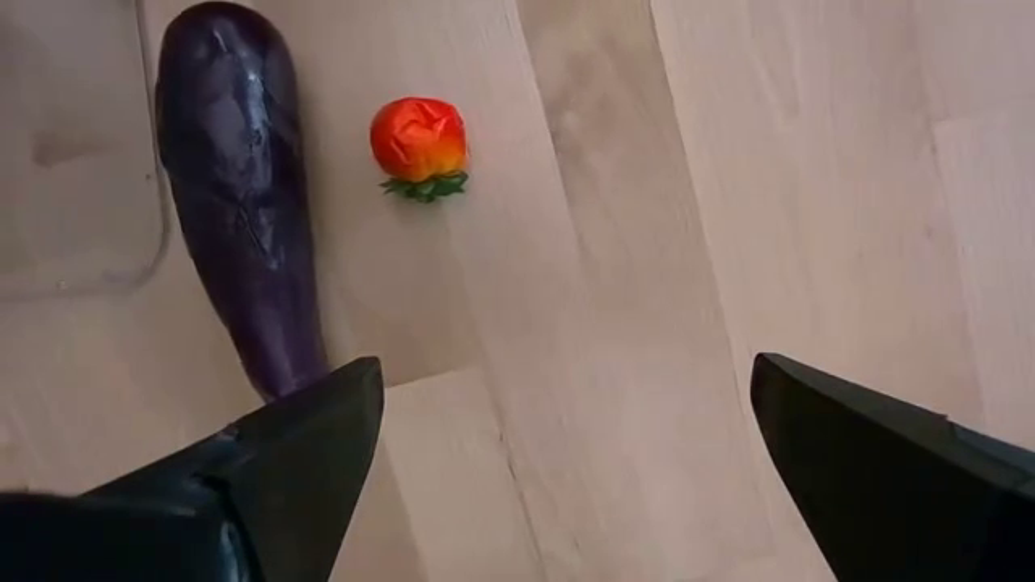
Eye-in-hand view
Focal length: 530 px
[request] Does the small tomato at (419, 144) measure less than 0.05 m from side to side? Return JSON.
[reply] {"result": true}
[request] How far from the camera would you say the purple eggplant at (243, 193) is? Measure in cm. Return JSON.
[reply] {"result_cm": 16.8}
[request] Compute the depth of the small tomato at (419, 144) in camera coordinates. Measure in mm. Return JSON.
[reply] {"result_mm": 171}
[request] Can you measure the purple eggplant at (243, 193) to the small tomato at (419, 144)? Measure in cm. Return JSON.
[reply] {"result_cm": 5.8}
